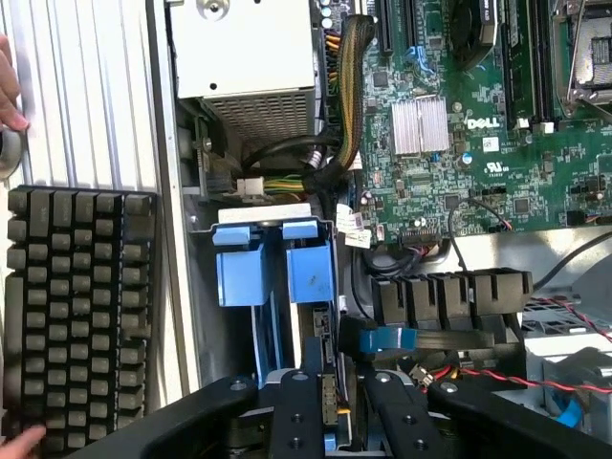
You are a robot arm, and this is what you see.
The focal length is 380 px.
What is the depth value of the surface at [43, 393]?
12 in
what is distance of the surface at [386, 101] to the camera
12 in
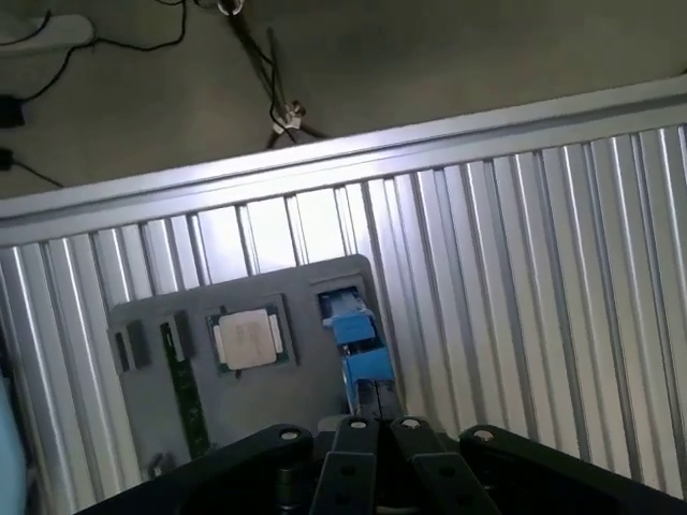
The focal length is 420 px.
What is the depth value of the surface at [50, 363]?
13 in
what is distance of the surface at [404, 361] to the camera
13 in
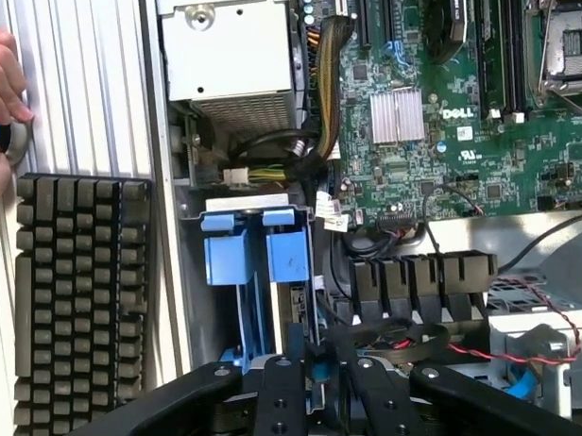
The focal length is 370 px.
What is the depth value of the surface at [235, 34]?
7 in
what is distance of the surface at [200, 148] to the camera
9 in
